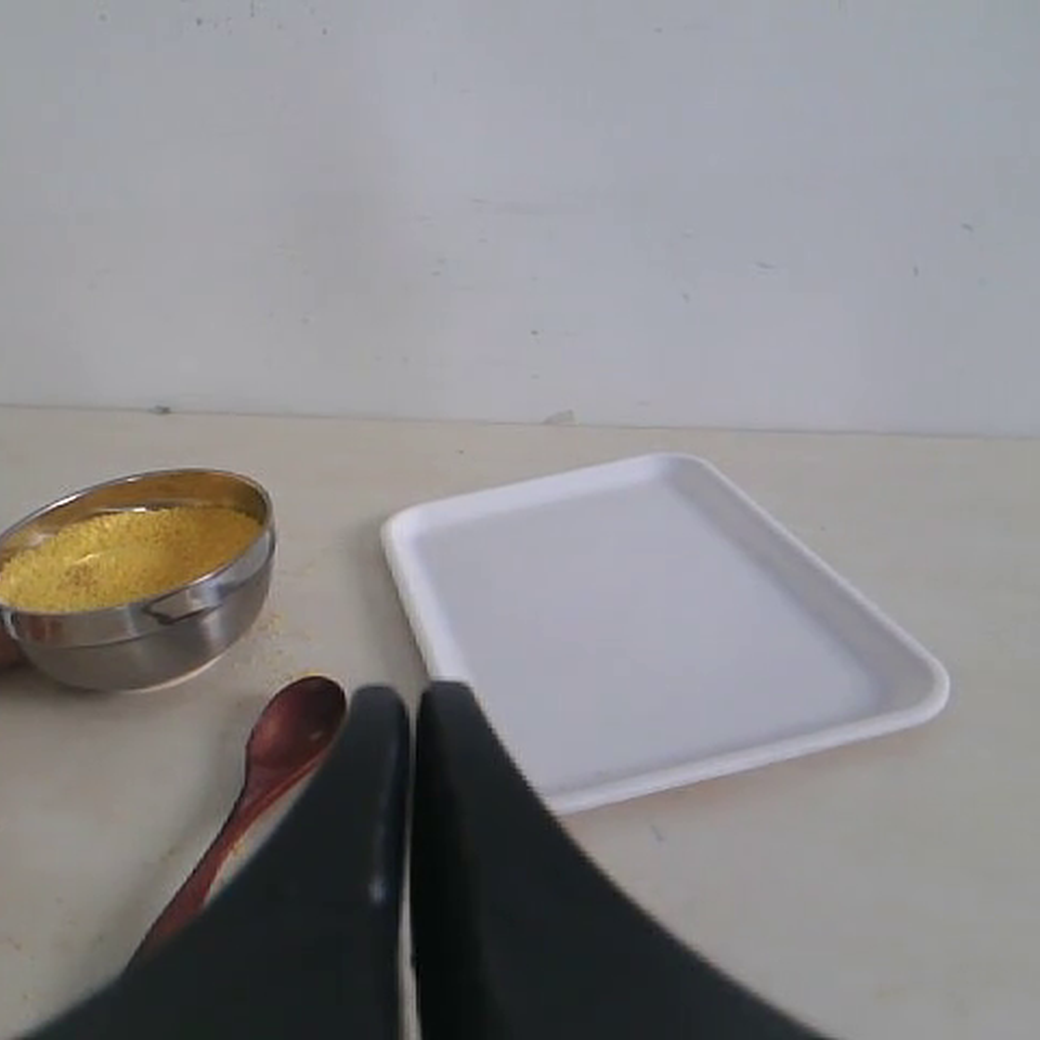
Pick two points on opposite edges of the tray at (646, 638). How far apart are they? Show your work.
Physical size ~ 19.5 cm
Edges: (431, 674), (837, 574)
Size in pixels = sqrt((837 - 431)**2 + (674 - 574)**2) = 418 px
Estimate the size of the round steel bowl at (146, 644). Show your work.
Physical size ~ 12.4 cm
Edges: (5, 626), (277, 536)
Size in pixels = sqrt((277 - 5)**2 + (626 - 536)**2) = 287 px
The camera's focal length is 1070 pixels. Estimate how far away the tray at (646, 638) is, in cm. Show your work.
Depth = focal length * physical size / size in pixels = 1070 * 19.5 / 418 = 49.9 cm
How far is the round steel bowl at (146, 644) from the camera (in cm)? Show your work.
Depth = focal length * physical size / size in pixels = 1070 * 12.4 / 287 = 46.2 cm
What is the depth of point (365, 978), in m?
0.065
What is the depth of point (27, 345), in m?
0.853
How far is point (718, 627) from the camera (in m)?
0.494
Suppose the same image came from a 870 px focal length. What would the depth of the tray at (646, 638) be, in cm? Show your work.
Depth = focal length * physical size / size in pixels = 870 * 19.5 / 418 = 40.6 cm
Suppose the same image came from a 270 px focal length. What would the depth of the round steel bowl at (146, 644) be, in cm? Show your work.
Depth = focal length * physical size / size in pixels = 270 * 12.4 / 287 = 11.7 cm
